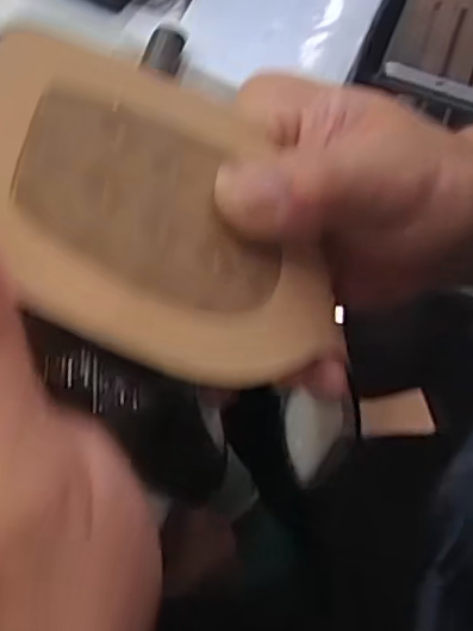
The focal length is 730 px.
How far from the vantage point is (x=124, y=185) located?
0.175 meters

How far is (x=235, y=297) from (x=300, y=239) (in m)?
0.029

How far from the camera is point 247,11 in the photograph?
1.801ft

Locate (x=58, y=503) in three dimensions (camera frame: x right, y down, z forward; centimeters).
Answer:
(-3.3, 3.4, 13.6)

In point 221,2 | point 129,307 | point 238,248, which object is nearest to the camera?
point 129,307

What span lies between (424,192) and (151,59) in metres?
0.301

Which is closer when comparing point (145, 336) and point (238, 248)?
point (145, 336)

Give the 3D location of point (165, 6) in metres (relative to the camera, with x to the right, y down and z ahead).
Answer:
(-0.051, -0.223, 0.502)

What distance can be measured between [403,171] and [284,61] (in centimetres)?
38.7

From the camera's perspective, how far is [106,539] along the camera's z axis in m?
0.144

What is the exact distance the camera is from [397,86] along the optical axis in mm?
894

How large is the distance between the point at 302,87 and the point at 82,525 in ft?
0.538

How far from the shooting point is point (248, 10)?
21.59 inches

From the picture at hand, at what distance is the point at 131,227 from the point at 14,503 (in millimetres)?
70

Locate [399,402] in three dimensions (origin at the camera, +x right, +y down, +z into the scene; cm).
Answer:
(6.6, 3.5, 32.1)

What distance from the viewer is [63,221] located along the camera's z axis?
156mm

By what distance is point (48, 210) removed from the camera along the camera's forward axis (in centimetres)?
15.3

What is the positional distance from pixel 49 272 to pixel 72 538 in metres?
0.051

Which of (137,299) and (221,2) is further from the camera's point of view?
(221,2)

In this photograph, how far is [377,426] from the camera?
0.315 m

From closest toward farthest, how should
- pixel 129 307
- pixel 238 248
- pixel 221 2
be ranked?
pixel 129 307
pixel 238 248
pixel 221 2

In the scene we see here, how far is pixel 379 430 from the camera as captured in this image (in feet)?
1.032
